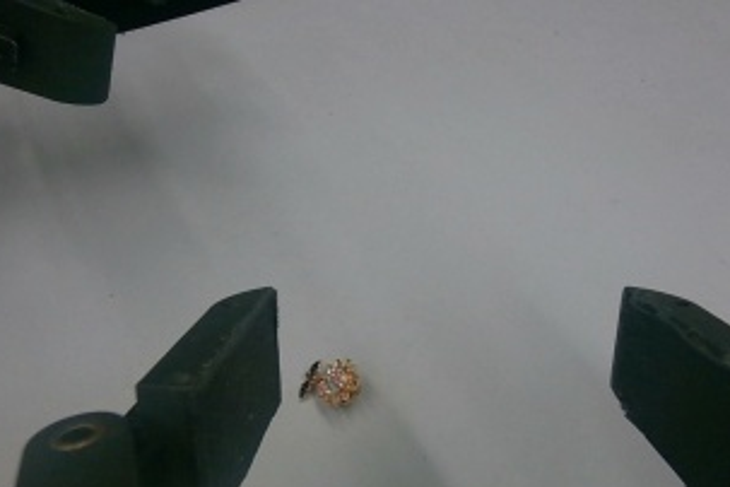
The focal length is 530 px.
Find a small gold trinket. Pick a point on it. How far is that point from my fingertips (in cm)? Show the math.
Where the fingertips would meet: at (440, 319), depth ≈ 11.2 cm
Small gold trinket: at (331, 379), depth ≈ 16.7 cm
Forward = object depth - fingertip depth = 16.7 - 11.2 = 5.5 cm
Right of the fingertips ≈ -3.0 cm
Down from the fingertips ≈ 2.2 cm
Total distance = √(forward² + right² + down²) = √(5.5² + (-3.0)² + 2.2²) = 6.6 cm
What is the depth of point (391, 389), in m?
0.17
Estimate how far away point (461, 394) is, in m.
0.17
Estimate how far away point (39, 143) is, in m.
0.24
